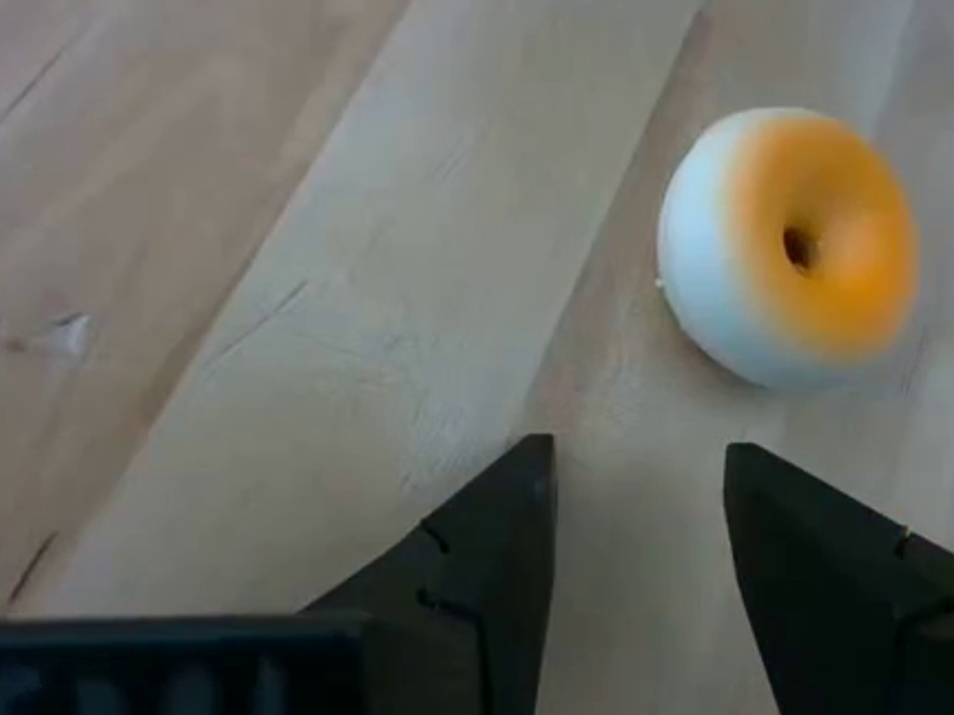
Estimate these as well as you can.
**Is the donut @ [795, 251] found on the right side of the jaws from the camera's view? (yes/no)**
Yes

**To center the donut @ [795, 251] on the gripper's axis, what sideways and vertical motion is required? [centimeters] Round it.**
Shift 3 cm right and 3 cm up.

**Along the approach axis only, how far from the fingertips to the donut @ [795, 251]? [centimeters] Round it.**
Around 2 cm forward.

